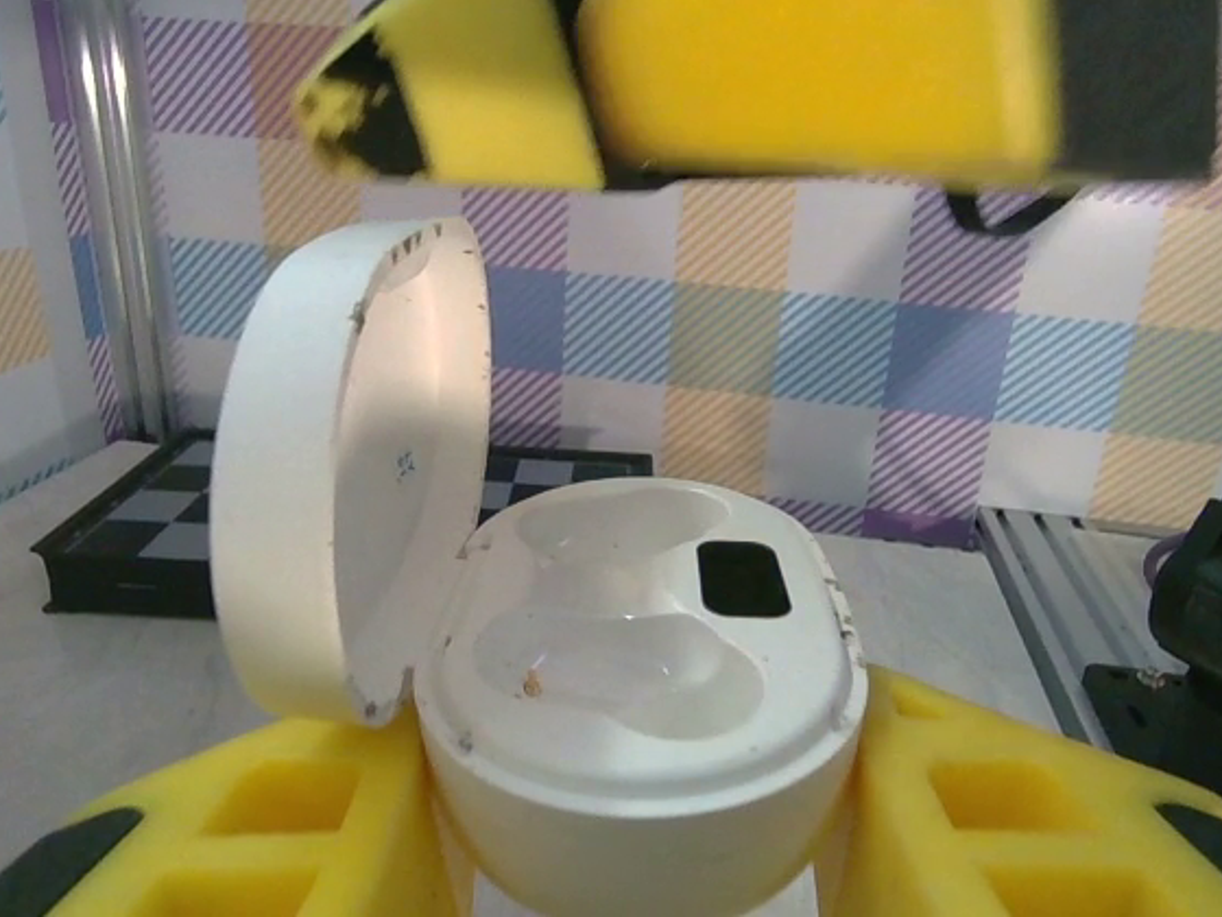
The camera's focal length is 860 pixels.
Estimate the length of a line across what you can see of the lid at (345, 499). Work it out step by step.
Real size: about 3.9 cm
Edges: (324, 717), (373, 226)
Apparent size = sqrt((373 - 324)^2 + (717 - 226)^2) = 493 px
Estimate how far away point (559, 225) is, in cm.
68.5
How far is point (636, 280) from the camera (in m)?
0.69
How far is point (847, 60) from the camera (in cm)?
7.0
